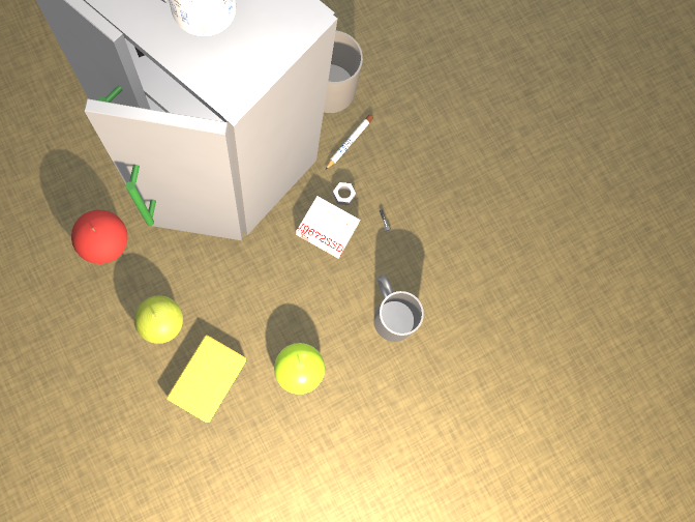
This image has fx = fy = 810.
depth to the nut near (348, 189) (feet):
4.4
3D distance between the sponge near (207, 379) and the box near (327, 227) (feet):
1.0
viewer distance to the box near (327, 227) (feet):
4.2
